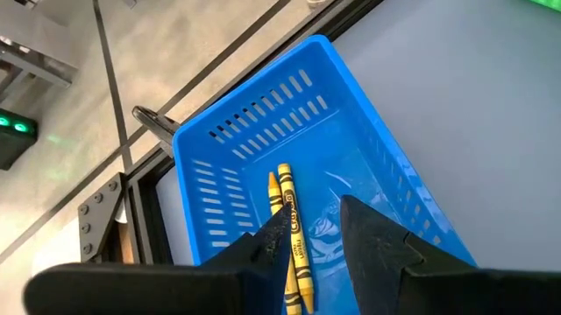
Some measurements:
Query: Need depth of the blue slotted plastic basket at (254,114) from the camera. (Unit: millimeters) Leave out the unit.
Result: 185
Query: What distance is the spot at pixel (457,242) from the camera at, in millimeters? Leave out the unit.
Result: 98
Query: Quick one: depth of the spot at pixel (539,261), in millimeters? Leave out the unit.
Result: 130
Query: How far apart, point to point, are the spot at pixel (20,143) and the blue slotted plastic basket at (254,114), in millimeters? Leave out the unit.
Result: 2998
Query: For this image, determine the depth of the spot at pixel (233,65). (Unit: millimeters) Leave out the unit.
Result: 1469
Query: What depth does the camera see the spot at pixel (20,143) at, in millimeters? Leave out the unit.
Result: 2295
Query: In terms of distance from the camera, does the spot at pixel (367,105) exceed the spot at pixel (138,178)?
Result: No.
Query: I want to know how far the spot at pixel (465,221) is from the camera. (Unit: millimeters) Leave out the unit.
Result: 148
